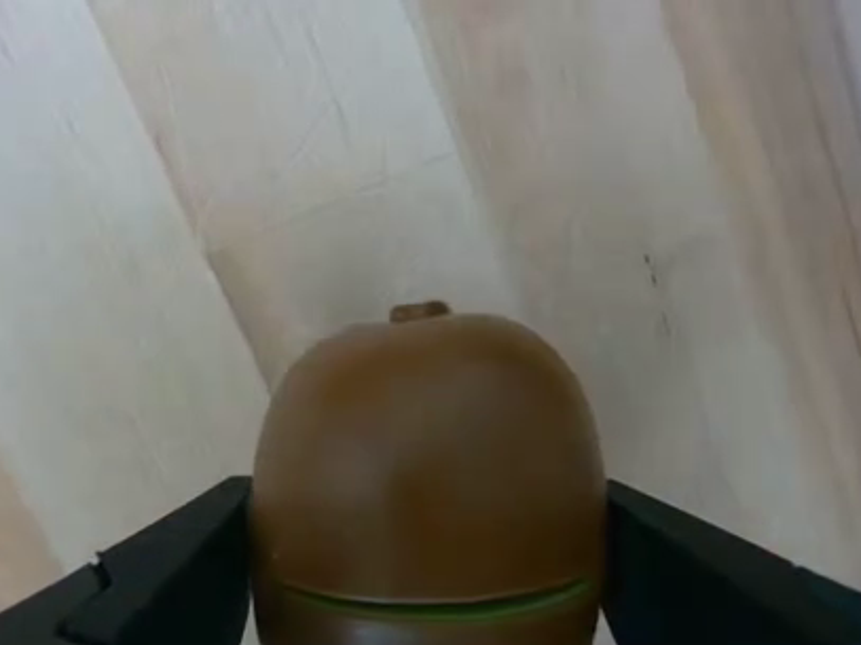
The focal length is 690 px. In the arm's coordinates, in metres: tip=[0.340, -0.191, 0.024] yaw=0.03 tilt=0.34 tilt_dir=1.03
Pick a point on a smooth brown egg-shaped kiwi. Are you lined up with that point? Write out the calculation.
Smooth brown egg-shaped kiwi: pixel (432, 519)
Going straight down, the gripper lands at: (425, 511)
Error right in the picture ≈ -0.005 m
Error up in the picture ≈ 0.004 m
Picture right, in the arm's axes = (cos(yaw), sin(yaw)) = (cos(0.03), sin(0.03)) = (1.000, 0.030)
Picture up, in the arm's axes = (-sin(yaw), cos(yaw)) = (-0.030, 1.000)
Move = error right * picture right + error up * picture up = -0.005 * (1.000, 0.030) + 0.004 * (-0.030, 1.000) = (-0.005, 0.004) m
Target = tip + move = (0.340, -0.191) + (-0.005, 0.004) = (0.335, -0.187) m
Length of the move = sqrt((-0.005)^2 + 0.004^2) = 0.006 m
Lined up (within 0.02 m)? 0.006 < 0.02, so yes
